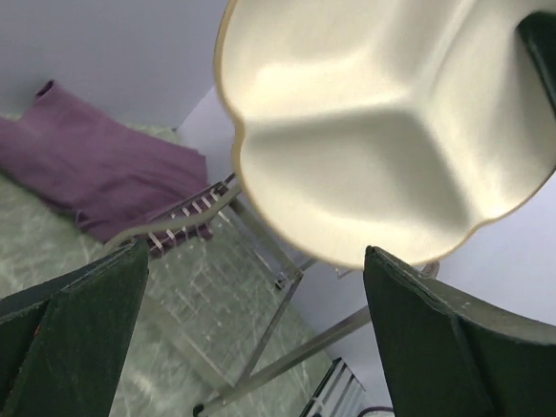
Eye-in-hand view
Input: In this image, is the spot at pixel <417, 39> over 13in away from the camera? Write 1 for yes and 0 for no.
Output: 0
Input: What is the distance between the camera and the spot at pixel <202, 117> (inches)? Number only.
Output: 37.2
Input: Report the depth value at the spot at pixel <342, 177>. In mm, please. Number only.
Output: 231
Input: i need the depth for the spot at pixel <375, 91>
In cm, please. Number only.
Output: 20.6
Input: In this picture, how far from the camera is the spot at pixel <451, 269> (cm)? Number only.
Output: 75.0
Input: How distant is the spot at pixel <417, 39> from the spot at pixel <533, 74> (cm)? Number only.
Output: 8.0
